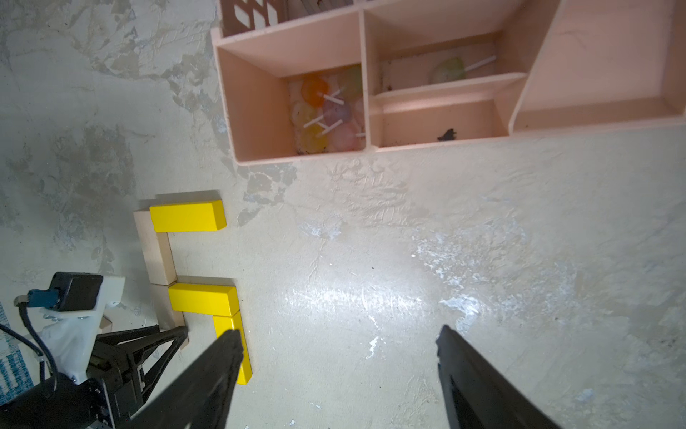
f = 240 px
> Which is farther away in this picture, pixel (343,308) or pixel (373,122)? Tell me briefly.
Looks like pixel (343,308).
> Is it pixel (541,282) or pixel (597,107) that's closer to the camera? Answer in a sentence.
Pixel (597,107) is the nearer one.
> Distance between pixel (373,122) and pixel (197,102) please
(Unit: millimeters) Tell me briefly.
About 216 mm apart.
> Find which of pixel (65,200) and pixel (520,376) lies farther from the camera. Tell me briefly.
Looks like pixel (65,200).
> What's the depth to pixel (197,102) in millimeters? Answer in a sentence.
I'd estimate 254 mm.
